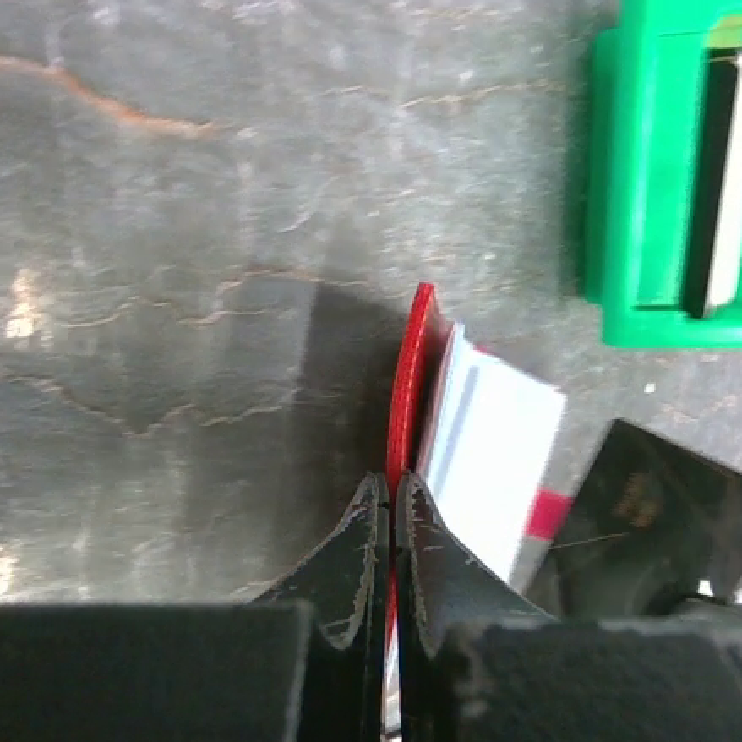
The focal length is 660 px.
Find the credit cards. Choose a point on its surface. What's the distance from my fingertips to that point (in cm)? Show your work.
Where the fingertips would meet: pixel (393, 495), depth ≈ 14.9 cm
Credit cards: pixel (722, 186), depth ≈ 22.5 cm
Ahead = object depth − fingertip depth = 22.5 − 14.9 = 7.6 cm
Right of the fingertips ≈ 11.2 cm
Down from the fingertips ≈ -9.5 cm
Straight-line distance = √(ahead² + right² + down²) = √(7.6² + 11.2² + (-9.5)²) = 16.5 cm
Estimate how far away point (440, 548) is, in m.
0.10
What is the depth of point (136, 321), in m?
0.14
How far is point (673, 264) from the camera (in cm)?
23.9
